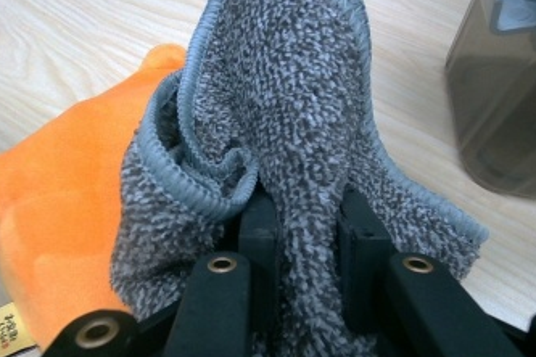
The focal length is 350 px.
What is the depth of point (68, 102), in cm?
24.7
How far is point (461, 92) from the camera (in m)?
0.226
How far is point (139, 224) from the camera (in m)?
0.082
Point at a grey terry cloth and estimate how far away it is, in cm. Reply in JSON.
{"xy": [259, 114], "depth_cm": 9.1}
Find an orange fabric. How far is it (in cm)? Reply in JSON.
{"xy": [39, 193], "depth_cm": 12.4}
